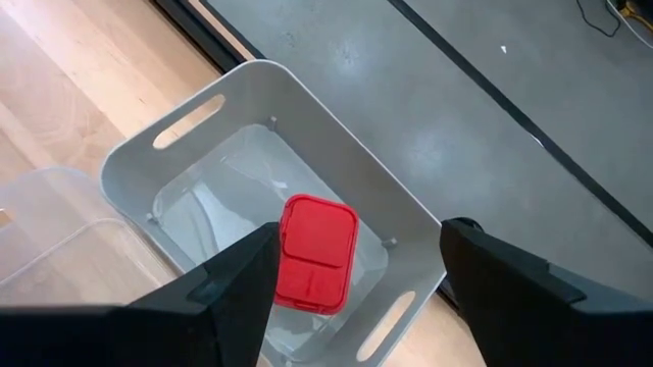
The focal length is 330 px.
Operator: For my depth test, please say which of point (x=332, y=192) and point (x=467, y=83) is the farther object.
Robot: point (x=467, y=83)
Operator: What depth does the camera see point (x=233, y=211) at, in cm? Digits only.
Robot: 26.8
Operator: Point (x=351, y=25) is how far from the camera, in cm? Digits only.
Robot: 143.6
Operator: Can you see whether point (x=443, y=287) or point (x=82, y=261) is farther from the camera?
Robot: point (x=443, y=287)
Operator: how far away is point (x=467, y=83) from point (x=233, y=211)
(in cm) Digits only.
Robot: 153.3
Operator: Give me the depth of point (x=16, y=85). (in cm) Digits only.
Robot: 25.7
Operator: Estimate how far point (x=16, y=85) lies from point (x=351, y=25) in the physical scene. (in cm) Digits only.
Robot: 137.8
